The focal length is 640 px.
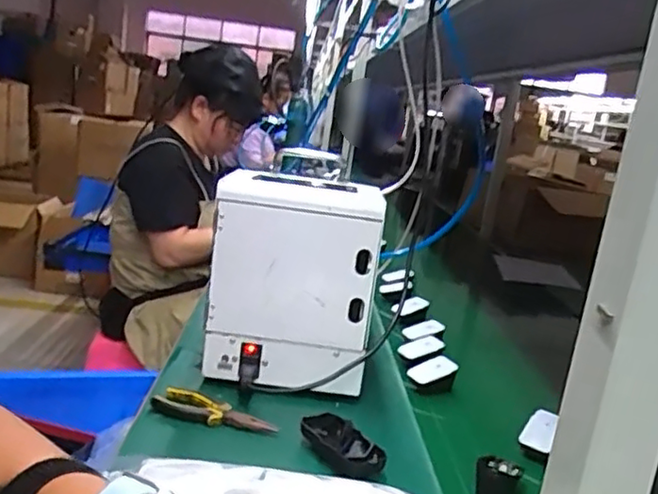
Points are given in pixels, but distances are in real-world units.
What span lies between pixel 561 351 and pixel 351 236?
103.1cm

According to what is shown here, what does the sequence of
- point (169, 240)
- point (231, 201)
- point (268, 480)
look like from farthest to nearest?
point (169, 240) > point (231, 201) > point (268, 480)

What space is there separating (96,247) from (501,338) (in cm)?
152.7

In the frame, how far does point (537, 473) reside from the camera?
79.1 cm

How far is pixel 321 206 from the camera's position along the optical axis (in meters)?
0.819

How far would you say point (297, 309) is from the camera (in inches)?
33.19

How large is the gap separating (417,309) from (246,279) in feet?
1.657

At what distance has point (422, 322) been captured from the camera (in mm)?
1164

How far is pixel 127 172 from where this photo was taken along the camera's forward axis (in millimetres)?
1518

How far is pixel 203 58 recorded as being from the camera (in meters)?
1.532

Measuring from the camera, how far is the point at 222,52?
5.034 ft

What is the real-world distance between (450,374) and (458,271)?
91.6 cm

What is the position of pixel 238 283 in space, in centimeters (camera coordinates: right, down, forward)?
(-11.8, 4.7, 84.0)

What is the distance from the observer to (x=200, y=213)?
1.542m

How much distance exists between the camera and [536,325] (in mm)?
1680

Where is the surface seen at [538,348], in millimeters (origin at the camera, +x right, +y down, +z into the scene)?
(538, 260, 1650)

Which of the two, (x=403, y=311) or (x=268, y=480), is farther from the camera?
(x=403, y=311)

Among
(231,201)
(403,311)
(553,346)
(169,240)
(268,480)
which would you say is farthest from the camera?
(553,346)

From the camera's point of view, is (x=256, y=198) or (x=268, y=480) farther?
(x=256, y=198)

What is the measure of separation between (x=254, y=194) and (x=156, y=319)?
83.5 cm

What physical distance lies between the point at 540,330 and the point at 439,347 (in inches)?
28.18

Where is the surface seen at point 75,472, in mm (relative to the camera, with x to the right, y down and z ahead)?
(-129, 115, 329)

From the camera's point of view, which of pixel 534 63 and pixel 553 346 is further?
pixel 534 63
